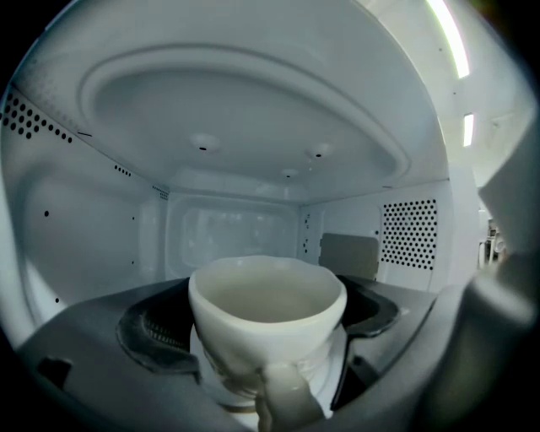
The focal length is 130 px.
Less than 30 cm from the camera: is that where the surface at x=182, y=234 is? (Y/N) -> Y
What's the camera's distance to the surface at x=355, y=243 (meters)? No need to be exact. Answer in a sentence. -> From the lens, the surface at x=355, y=243 is about 0.15 m away.
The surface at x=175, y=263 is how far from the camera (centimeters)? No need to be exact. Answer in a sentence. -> The camera sees the surface at x=175, y=263 at a depth of 21 cm.
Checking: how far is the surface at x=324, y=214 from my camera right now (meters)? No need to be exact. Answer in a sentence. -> Seen from the camera, the surface at x=324, y=214 lies at a depth of 0.22 m.
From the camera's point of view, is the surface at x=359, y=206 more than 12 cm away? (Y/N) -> Y
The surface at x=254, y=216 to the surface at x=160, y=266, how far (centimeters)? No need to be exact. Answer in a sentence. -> The segment joining the surface at x=254, y=216 and the surface at x=160, y=266 has a length of 21 cm.
